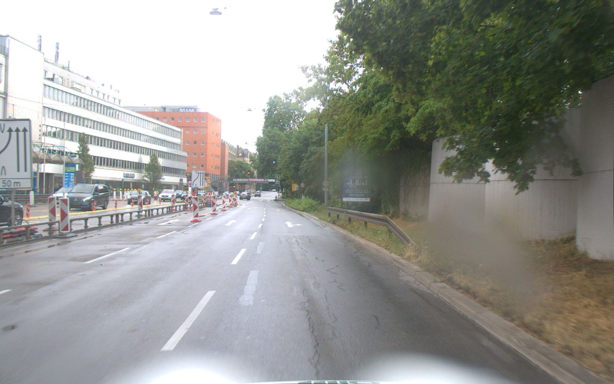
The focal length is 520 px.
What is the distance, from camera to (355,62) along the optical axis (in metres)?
10.1

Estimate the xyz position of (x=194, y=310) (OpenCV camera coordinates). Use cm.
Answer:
(-150, 148, 661)

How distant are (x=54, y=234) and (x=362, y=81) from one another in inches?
471

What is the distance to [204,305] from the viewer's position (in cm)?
693

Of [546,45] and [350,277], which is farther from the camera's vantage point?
[350,277]

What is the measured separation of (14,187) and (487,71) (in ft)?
44.8

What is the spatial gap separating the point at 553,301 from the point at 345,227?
15.7m

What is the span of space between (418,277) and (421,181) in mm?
12468

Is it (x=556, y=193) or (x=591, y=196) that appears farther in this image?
(x=556, y=193)

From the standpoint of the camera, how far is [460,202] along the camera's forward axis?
16.9 meters

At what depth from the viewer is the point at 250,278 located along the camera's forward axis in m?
9.12

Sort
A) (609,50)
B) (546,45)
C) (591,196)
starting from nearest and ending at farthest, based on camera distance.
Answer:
1. (546,45)
2. (609,50)
3. (591,196)

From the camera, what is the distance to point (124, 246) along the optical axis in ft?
46.0

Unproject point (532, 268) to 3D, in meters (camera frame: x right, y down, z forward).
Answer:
(3.98, 1.37, 9.32)

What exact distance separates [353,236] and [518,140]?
30.6 feet

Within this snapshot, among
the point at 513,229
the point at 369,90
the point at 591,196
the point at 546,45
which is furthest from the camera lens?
the point at 369,90

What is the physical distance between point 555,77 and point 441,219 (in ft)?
34.0

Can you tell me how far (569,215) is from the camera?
11.4m

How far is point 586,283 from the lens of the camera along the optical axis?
7.40 metres

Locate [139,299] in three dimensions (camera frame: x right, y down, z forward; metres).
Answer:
(-2.45, 1.49, 7.33)

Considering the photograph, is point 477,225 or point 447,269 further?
point 477,225

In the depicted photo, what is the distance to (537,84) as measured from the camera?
7.71 m

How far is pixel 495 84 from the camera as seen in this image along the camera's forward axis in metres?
8.33
